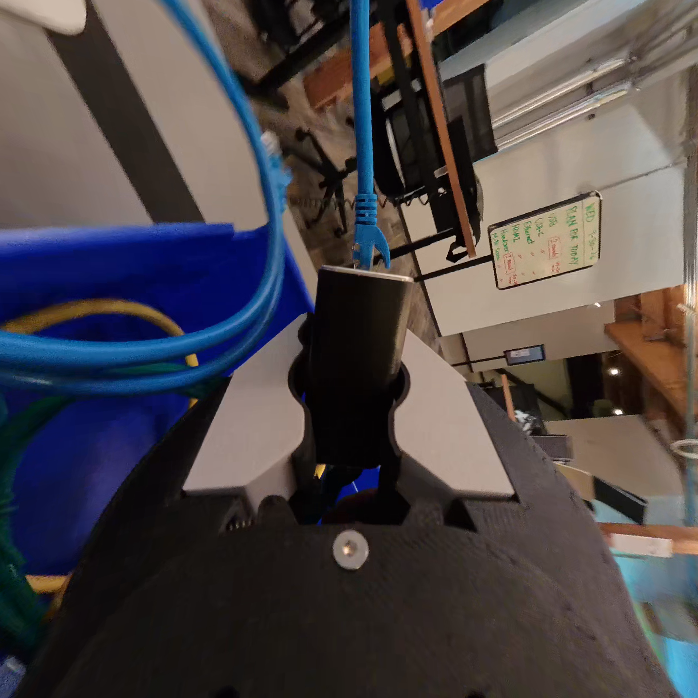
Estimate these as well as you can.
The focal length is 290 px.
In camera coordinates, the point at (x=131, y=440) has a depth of 6.4 in.
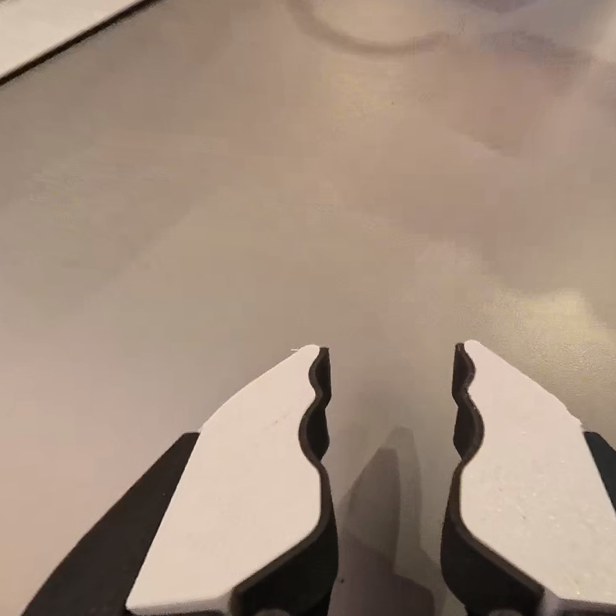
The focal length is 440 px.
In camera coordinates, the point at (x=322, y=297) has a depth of 7.4 in.
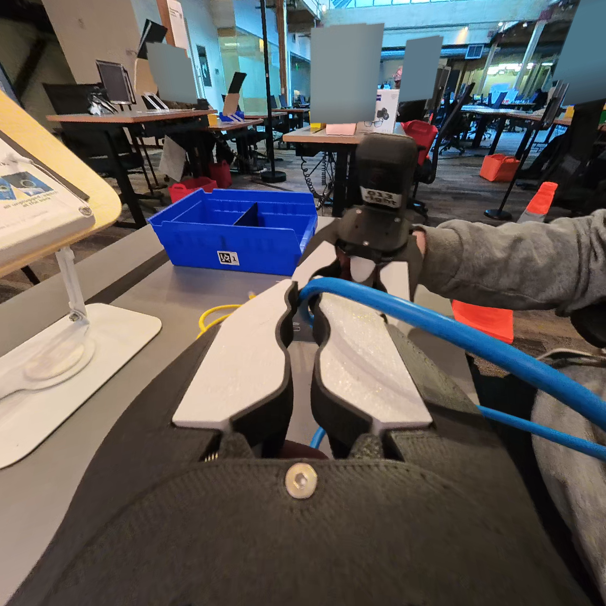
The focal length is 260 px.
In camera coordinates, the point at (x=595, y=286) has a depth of 12.3 in.
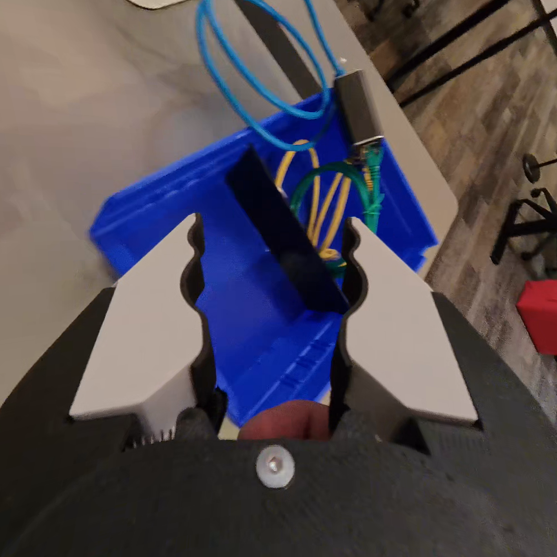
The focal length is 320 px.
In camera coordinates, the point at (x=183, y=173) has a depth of 9.4 in.
